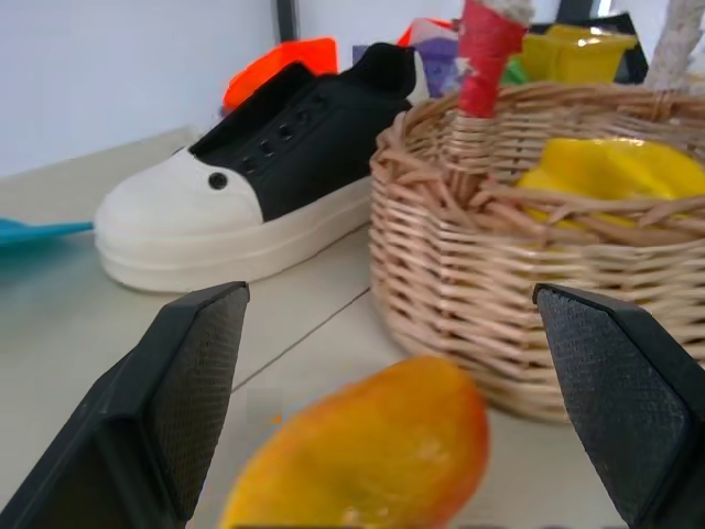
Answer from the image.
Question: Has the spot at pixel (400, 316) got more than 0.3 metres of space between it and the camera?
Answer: No.

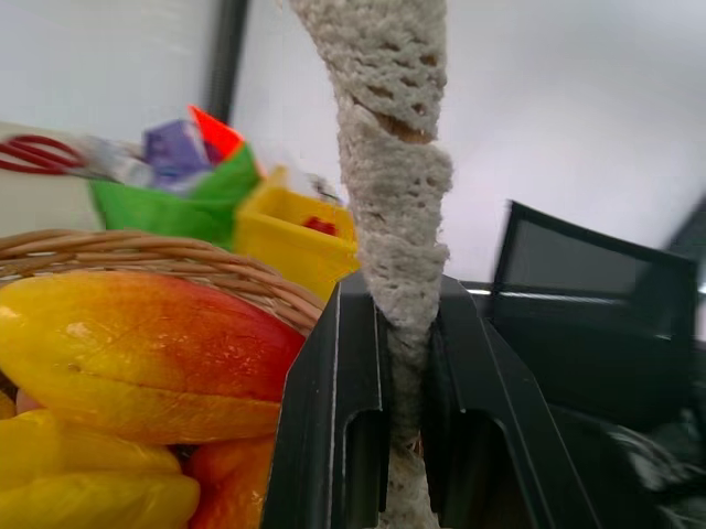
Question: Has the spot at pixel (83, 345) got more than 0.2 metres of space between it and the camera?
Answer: No.

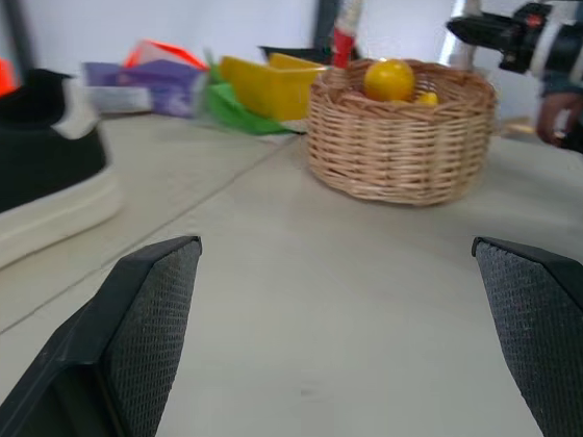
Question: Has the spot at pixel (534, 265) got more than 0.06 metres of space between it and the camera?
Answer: Yes.

